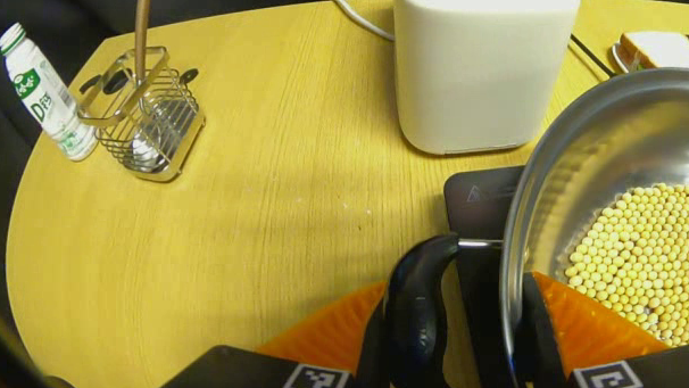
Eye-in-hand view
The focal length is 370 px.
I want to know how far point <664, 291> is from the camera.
about 14.2 cm
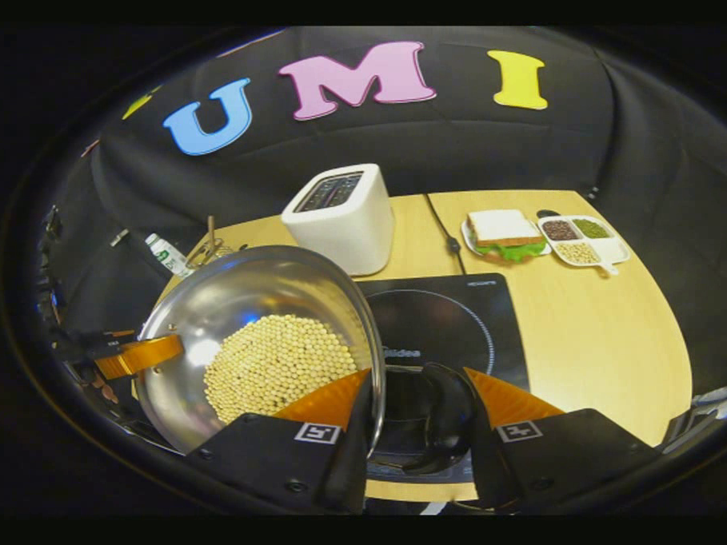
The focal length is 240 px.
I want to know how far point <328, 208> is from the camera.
about 29.9 cm
